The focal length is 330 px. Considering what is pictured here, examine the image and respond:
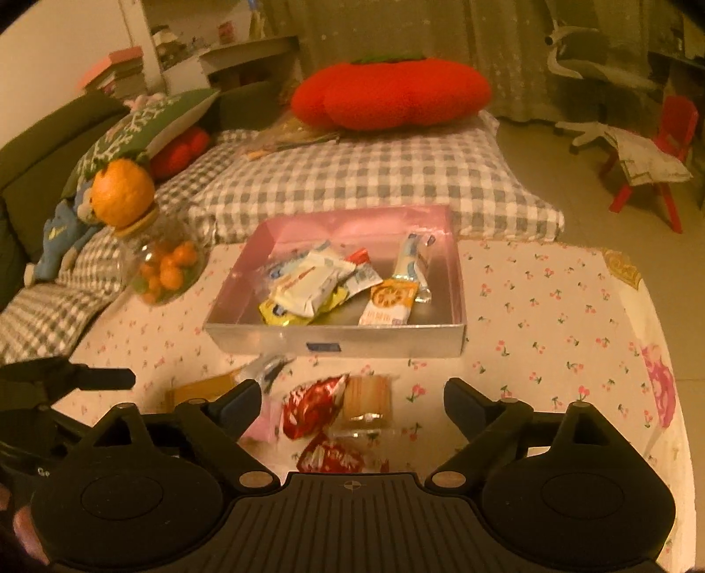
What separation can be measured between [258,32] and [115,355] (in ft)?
7.183

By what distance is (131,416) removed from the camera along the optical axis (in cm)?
7.1

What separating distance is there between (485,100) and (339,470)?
0.600 metres

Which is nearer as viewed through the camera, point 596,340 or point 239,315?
point 596,340

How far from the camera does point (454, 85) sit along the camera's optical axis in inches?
16.82

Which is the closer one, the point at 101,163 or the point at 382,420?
the point at 382,420

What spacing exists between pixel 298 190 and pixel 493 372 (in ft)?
1.172

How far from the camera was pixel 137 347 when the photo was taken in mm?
382

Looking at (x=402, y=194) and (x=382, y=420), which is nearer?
(x=382, y=420)

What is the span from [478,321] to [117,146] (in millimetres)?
782

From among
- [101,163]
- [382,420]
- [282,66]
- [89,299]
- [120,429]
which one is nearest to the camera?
[120,429]

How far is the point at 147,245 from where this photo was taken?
1.313ft

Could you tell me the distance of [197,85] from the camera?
1.102 metres

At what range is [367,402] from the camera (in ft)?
0.823

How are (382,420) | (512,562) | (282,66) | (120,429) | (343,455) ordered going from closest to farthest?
(512,562) → (120,429) → (343,455) → (382,420) → (282,66)

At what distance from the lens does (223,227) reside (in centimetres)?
48.6

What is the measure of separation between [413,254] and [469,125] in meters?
0.381

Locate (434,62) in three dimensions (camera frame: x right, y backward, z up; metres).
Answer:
(0.139, -0.442, 0.414)

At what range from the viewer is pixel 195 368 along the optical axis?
339 mm

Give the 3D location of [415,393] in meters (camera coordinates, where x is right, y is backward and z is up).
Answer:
(0.053, -0.270, -0.076)

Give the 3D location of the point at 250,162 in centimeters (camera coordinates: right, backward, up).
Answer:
(-19.4, -55.9, 26.5)

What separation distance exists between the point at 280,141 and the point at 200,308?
35.5 centimetres

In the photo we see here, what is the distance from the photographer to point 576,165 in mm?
1168
